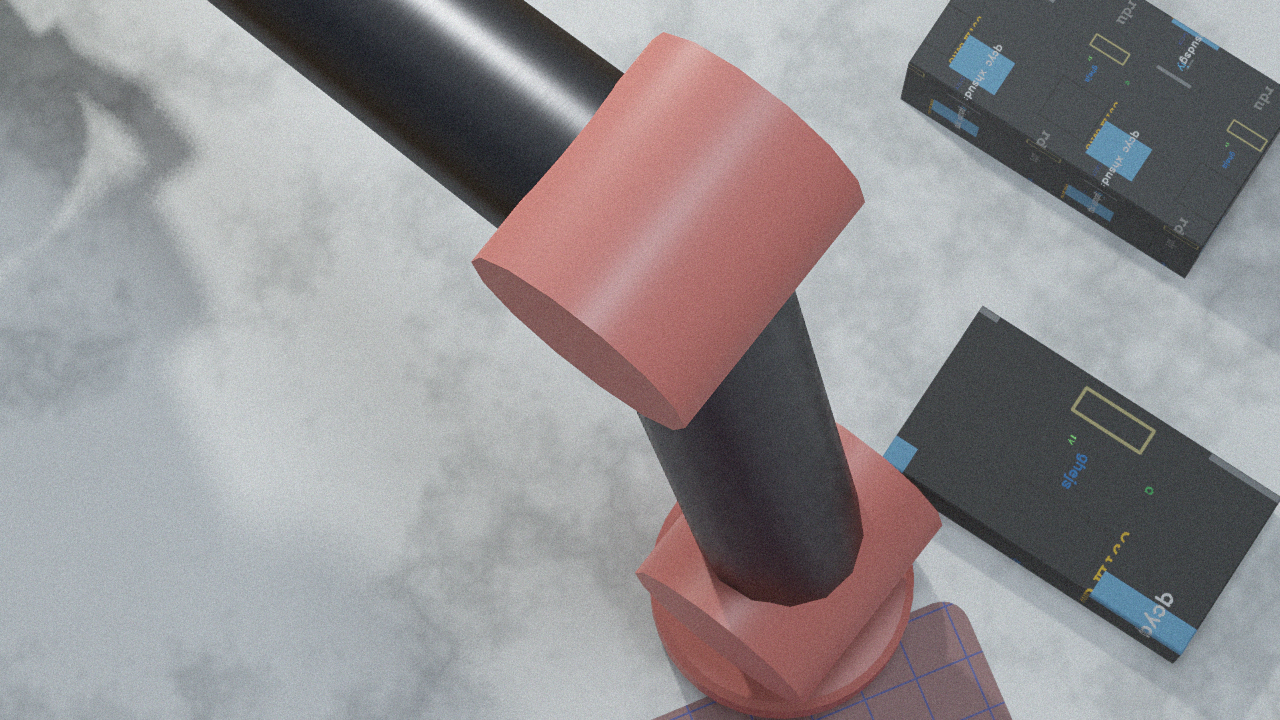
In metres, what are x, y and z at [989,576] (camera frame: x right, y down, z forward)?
(0.168, 0.104, 2.036)

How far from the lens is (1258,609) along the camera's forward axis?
203.3 centimetres

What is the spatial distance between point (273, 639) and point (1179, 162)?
0.49 meters

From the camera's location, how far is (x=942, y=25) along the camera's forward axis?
79.51 inches

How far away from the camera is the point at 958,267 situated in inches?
81.34

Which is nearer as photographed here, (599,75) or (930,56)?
(599,75)

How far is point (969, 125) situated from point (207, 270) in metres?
0.38

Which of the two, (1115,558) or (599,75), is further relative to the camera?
(1115,558)

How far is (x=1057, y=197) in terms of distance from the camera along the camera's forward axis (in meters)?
2.07

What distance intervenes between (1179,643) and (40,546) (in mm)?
546

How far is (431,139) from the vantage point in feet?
5.00

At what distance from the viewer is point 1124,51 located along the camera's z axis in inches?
79.40

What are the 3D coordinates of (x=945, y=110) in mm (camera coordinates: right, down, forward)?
(148, -121, 2052)

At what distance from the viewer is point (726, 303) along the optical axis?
1455 mm

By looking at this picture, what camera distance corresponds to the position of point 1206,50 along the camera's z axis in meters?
2.02

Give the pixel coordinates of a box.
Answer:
(1080, 484)

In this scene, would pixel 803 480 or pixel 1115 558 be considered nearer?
pixel 803 480

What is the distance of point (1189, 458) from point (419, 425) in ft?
1.21
